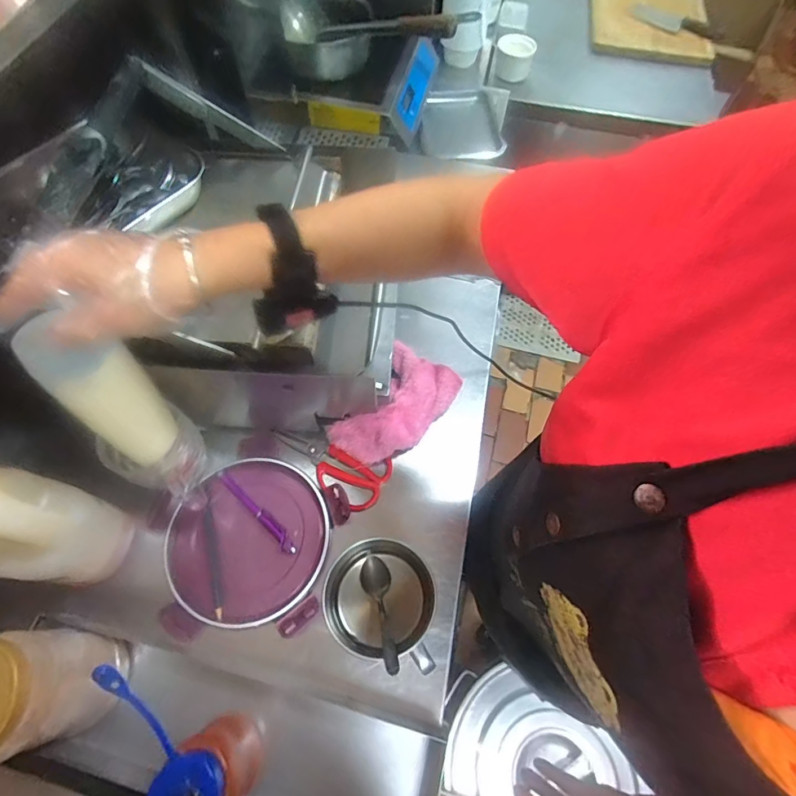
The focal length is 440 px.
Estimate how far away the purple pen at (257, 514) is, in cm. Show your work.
Opposite edges: (224, 472), (296, 553)
Physical size across the line of sight ≈ 14.1 cm
Size in the image = √((296 - 224)² + (553 - 472)²) = 108 px
Distance from the camera = focal length · physical size / size in the image = 440 · 14.1 / 108 = 57.4 cm
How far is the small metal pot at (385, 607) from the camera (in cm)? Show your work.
Opposite edges: (389, 539), (390, 676)
Physical size across the line of sight ≈ 15.6 cm
Size in the image = √((390 - 389)² + (676 - 539)²) = 137 px
Distance from the camera = focal length · physical size / size in the image = 440 · 15.6 / 137 = 50.1 cm
